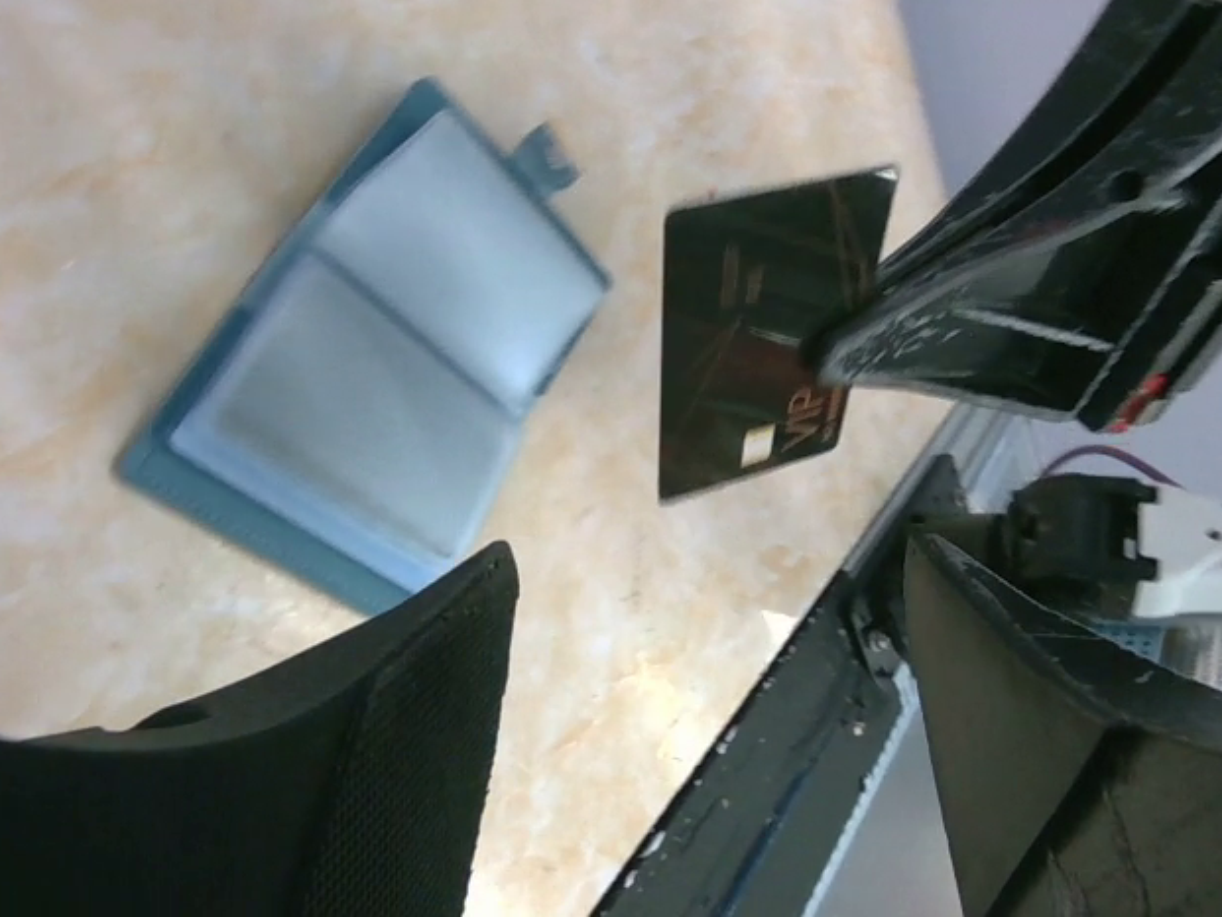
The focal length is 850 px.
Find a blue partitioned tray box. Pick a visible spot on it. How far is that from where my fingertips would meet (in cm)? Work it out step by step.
Where the fingertips would meet: pixel (716, 555), depth: about 14.9 cm
Blue partitioned tray box: pixel (329, 439), depth: about 24.7 cm
Forward = object depth - fingertip depth = 24.7 - 14.9 = 9.8 cm
Right of the fingertips: about -11.3 cm
Down from the fingertips: about -2.1 cm
Distance = sqrt(forward^2 + right^2 + down^2) = sqrt(9.8^2 + (-11.3)^2 + (-2.1)^2) = 15.1 cm
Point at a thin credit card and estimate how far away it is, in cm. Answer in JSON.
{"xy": [768, 252], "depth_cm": 17.9}
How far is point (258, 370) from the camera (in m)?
0.232
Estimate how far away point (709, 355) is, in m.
0.192
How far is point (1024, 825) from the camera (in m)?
0.091
